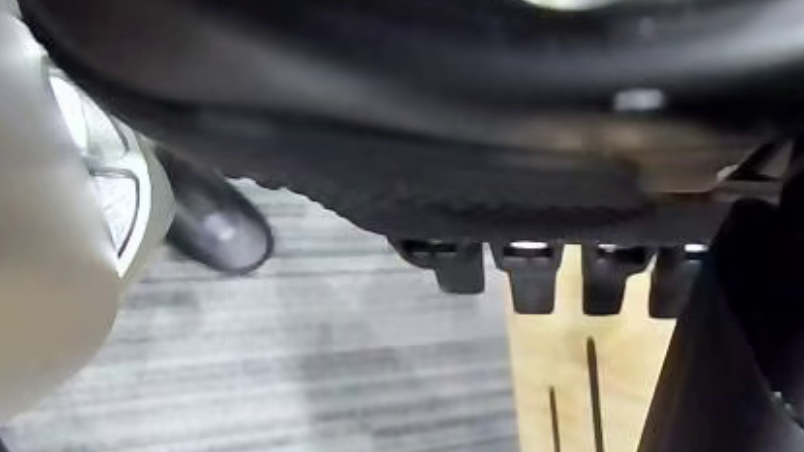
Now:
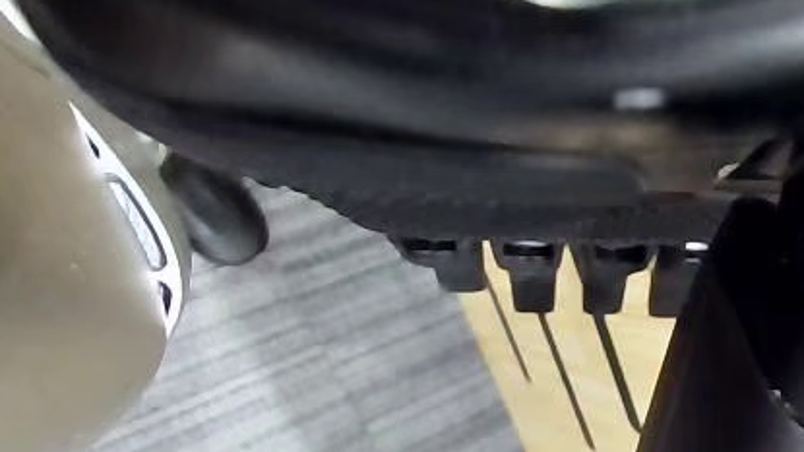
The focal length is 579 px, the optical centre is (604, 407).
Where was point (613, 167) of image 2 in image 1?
on the gripper
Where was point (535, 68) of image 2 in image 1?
on the gripper
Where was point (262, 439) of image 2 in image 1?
out of view
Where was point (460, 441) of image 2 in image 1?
out of view
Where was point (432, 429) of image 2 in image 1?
out of view
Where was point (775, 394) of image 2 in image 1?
on the gripper
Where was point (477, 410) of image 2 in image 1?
out of view
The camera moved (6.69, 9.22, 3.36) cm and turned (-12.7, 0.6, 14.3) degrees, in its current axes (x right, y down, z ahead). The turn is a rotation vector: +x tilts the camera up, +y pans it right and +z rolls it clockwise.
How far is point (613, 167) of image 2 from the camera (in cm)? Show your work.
Match in image 1: it moves with the camera, so can't triangulate
Depth ≈ 5.2 cm
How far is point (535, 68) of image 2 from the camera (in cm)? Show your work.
Match in image 1: it moves with the camera, so can't triangulate
Depth ≈ 4.3 cm
